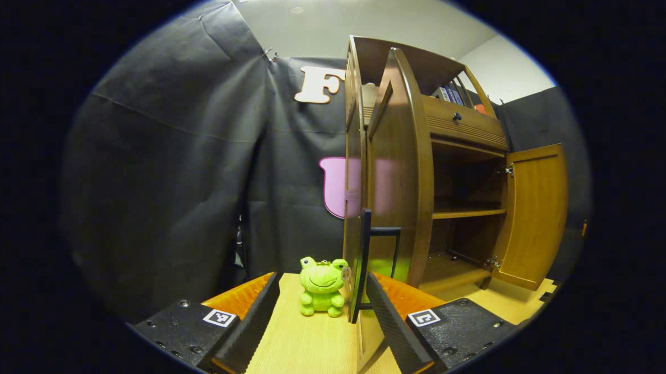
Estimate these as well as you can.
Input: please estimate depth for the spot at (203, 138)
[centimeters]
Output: 37.2 cm
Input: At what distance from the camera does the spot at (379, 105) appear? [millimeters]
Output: 287 mm
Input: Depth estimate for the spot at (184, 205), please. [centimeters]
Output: 31.0 cm
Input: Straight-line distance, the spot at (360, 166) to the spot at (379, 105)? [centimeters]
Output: 16.3 cm
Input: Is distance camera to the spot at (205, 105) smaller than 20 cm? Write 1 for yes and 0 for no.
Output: 0
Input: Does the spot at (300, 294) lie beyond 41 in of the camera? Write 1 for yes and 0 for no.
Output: 0
